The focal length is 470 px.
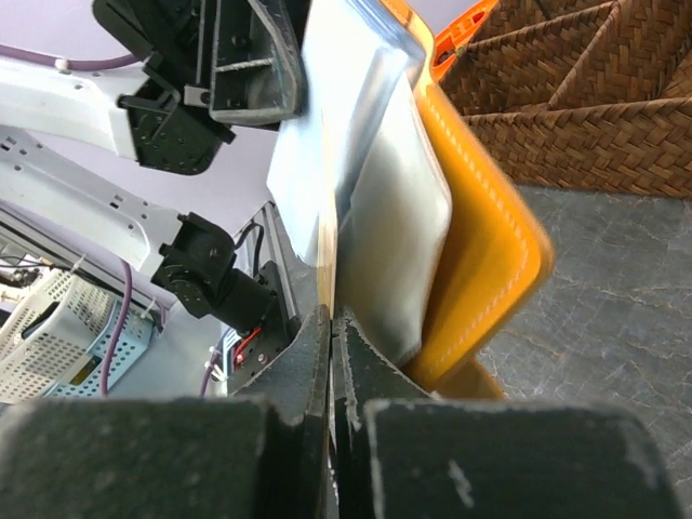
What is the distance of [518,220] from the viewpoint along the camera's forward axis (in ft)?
0.29

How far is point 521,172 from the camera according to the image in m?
0.37

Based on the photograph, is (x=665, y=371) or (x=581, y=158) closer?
(x=665, y=371)

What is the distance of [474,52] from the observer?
1.402ft

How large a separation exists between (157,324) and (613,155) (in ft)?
2.59

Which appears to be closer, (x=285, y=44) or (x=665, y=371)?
(x=285, y=44)

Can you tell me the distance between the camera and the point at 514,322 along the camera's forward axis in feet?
1.03

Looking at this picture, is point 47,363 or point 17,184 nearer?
point 17,184

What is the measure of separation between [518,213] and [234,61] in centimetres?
18.9

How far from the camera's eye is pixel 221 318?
0.54 meters

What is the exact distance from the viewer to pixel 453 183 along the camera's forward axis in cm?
10.6

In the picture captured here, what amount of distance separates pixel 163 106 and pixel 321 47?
0.706 feet

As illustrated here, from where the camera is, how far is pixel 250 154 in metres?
0.79

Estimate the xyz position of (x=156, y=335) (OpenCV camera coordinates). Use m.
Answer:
(-0.343, 0.138, 0.835)

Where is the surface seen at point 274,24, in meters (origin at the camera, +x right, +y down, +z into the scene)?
(-0.030, -0.098, 0.193)

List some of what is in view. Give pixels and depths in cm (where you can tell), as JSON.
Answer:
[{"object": "holder", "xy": [481, 238], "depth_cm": 9.6}, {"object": "pale pocket", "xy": [389, 227], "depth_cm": 12.6}, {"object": "beige credit card", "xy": [323, 287]}]

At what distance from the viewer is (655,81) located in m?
0.33

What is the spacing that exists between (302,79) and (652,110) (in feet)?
0.60
